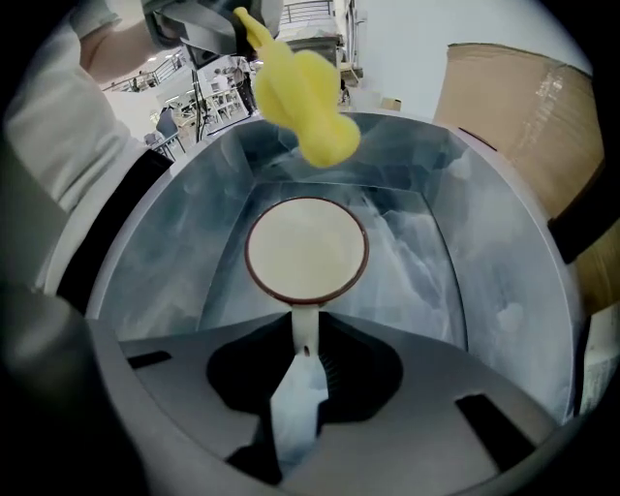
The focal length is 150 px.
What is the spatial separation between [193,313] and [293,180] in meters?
0.27

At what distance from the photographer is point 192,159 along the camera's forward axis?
0.407 ft

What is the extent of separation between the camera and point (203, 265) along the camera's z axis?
0.524 feet

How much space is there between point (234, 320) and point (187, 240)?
105mm

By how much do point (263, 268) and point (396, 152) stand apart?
256 mm

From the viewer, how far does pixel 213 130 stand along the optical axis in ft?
0.61

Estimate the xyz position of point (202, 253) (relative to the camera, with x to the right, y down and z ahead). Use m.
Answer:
(-0.131, 0.011, 0.158)

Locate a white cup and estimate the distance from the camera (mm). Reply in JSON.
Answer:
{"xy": [305, 249], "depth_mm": 101}

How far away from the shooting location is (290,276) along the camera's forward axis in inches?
3.73

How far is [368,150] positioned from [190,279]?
304mm

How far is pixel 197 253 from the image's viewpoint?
14.9 cm

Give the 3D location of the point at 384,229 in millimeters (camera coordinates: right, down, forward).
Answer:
(113, -23, 206)

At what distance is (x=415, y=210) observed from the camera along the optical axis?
0.22m

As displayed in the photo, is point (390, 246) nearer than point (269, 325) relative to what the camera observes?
No

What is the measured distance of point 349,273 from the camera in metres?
0.09

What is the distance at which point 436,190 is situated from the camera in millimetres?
194

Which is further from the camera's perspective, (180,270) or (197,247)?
(197,247)

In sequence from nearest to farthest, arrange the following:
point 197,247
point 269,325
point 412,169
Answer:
point 269,325 < point 197,247 < point 412,169
